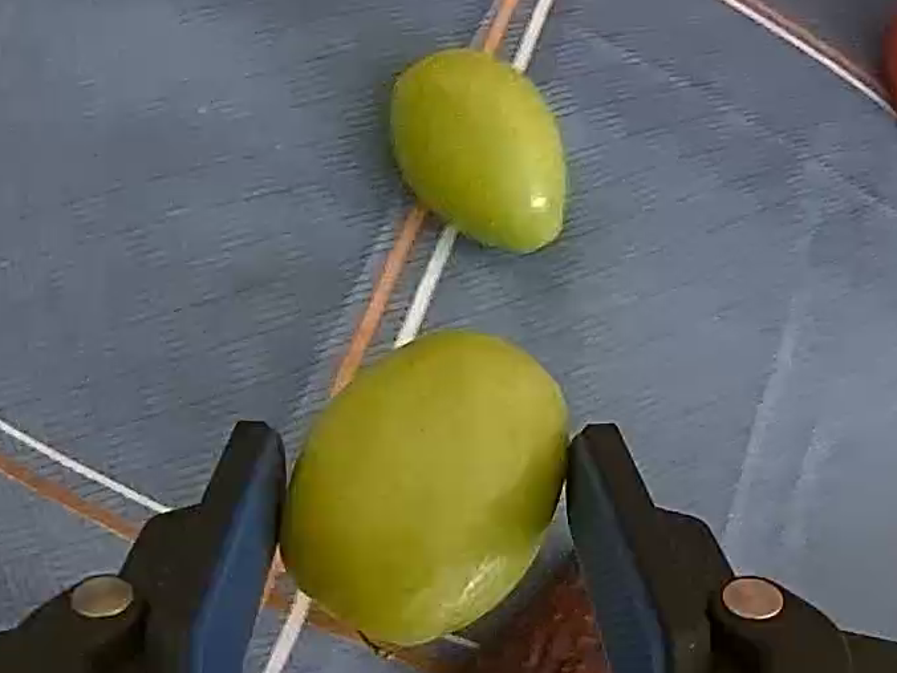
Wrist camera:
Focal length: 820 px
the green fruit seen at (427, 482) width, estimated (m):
0.036
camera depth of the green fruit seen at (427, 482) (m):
0.106
